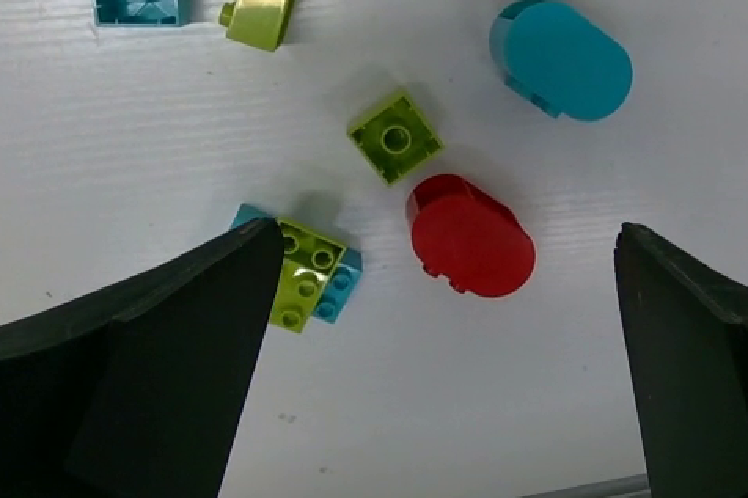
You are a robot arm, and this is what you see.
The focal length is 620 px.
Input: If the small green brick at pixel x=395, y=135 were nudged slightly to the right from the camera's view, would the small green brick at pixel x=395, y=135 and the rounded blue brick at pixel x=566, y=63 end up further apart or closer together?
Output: Closer together
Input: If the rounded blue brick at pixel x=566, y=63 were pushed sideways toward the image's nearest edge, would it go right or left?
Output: Right
